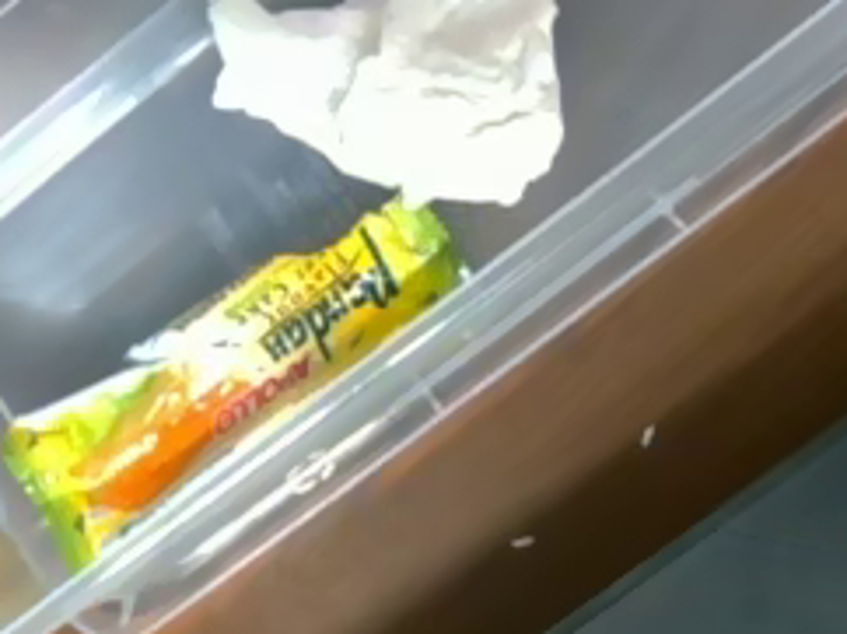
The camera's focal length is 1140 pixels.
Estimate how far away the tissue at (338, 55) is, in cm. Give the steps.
Actual span ≈ 8.9 cm
Opposite edges: (219, 76), (554, 18)
Span in the image = √((554 − 219)² + (76 − 18)²) = 340 px
Distance from the camera = focal length × actual span ÷ span in the image = 1140 × 8.9 ÷ 340 = 29.8 cm
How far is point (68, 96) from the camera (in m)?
0.330
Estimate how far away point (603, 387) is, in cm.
31.9
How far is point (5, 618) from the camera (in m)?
0.291
